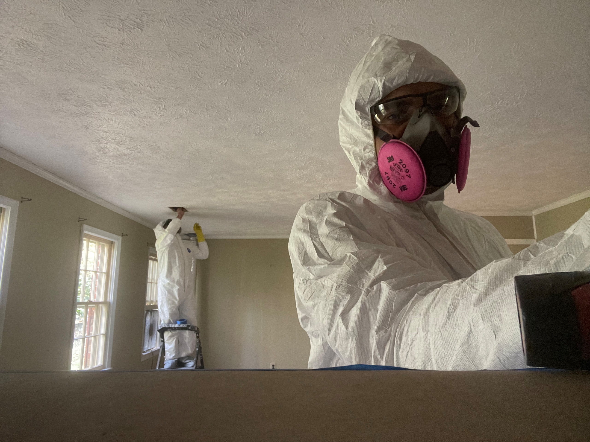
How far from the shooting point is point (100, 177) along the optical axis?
3652 millimetres

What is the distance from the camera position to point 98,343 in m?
4.59

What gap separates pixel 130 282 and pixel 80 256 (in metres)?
1.35

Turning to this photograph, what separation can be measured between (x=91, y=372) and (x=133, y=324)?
19.0ft

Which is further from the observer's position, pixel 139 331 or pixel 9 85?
pixel 139 331

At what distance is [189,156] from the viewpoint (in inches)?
124

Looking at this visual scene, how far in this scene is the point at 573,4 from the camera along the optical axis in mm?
1501

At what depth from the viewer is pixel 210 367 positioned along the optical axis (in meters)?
6.82

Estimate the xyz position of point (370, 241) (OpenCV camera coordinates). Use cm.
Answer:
(17, 5, 85)

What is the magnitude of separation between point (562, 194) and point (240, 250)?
4.99 m

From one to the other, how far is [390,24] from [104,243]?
4370 millimetres

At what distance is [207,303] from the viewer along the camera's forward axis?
23.1ft

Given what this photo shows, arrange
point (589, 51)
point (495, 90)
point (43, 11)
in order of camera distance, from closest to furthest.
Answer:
point (43, 11)
point (589, 51)
point (495, 90)

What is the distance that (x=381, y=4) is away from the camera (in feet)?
4.84

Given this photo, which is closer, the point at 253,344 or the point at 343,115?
the point at 343,115

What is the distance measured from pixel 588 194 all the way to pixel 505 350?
15.4 ft

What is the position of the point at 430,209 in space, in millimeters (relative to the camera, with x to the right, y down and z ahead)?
(424, -37, 1191)

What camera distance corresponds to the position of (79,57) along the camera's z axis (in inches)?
70.7

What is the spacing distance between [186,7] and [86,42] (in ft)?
1.80

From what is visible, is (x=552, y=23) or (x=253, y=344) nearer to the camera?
(x=552, y=23)

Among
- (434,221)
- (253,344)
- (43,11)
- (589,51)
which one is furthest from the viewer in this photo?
(253,344)

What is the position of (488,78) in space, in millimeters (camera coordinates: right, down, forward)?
(1023, -751, 2006)

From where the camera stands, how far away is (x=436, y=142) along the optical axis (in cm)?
113
